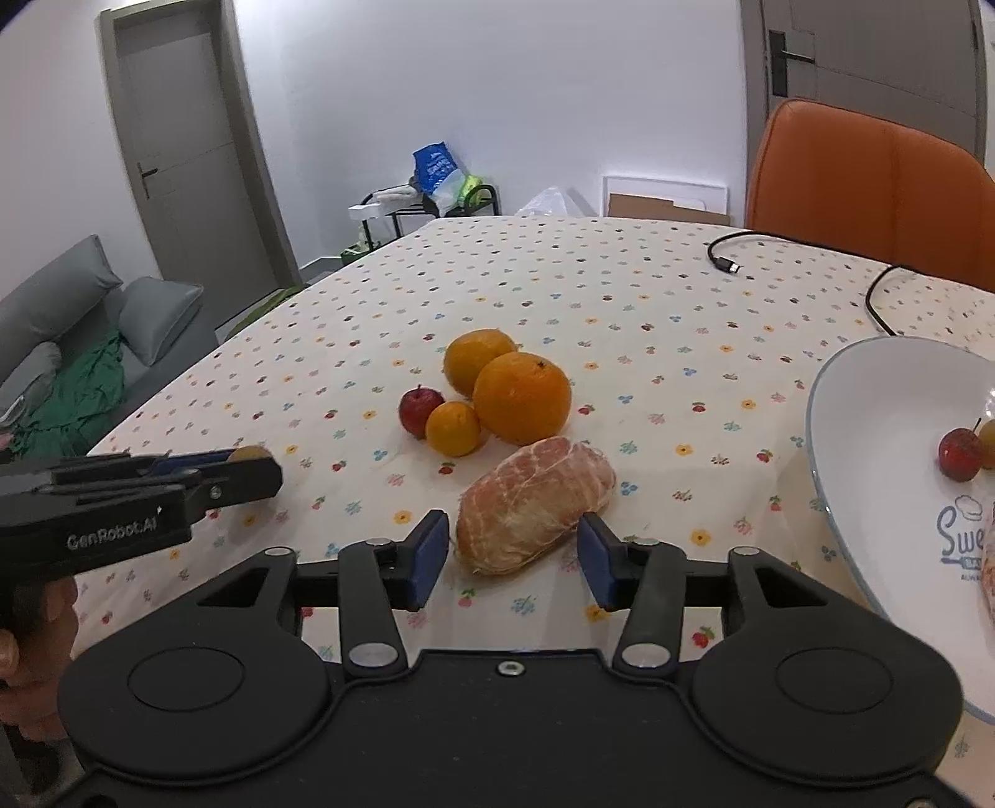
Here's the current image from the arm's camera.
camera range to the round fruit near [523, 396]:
19 cm
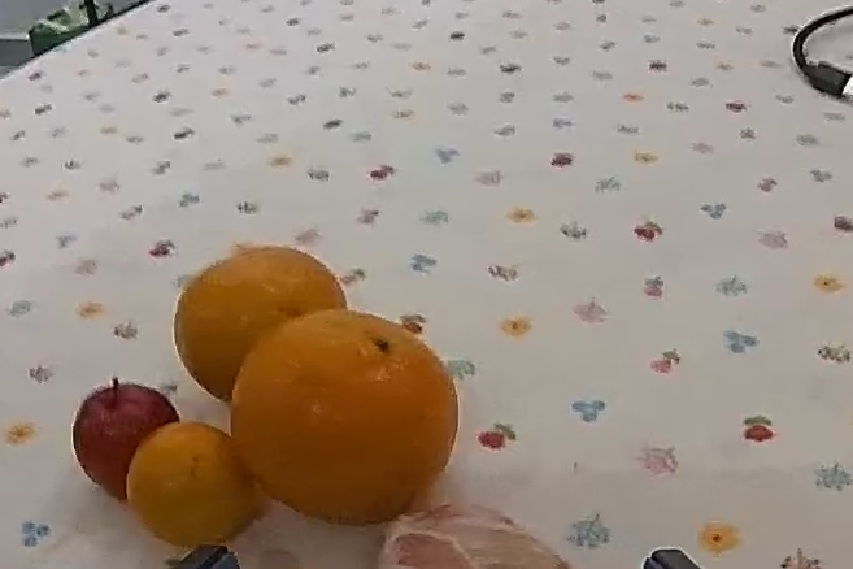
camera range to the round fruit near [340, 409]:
17 cm
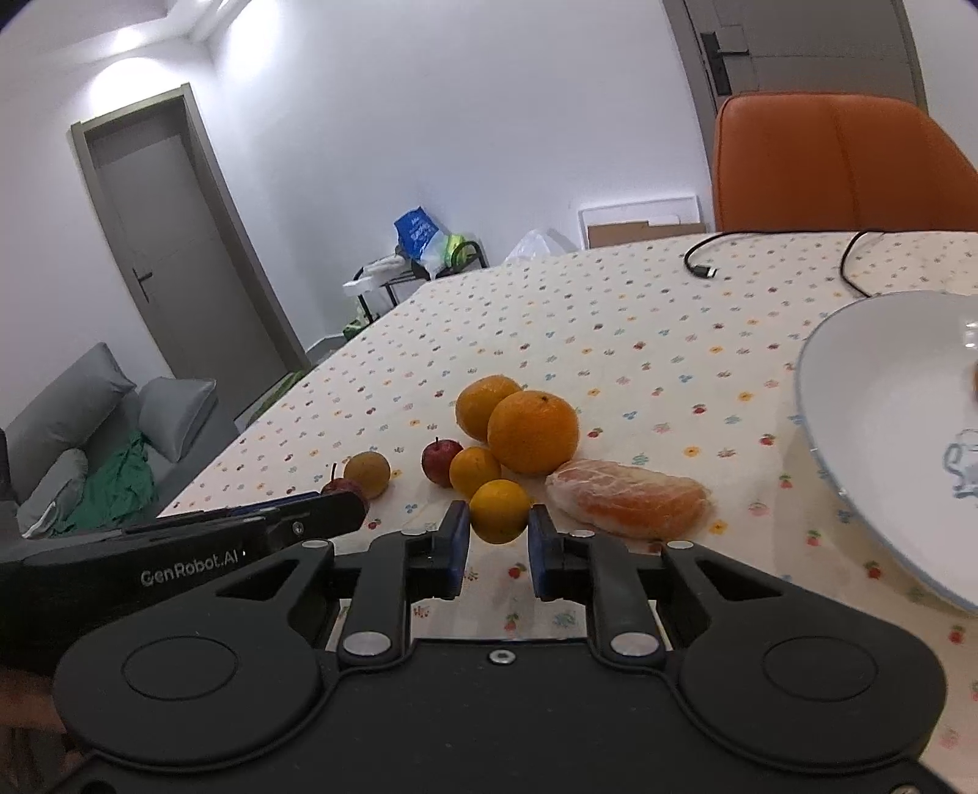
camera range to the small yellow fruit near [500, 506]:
13 cm
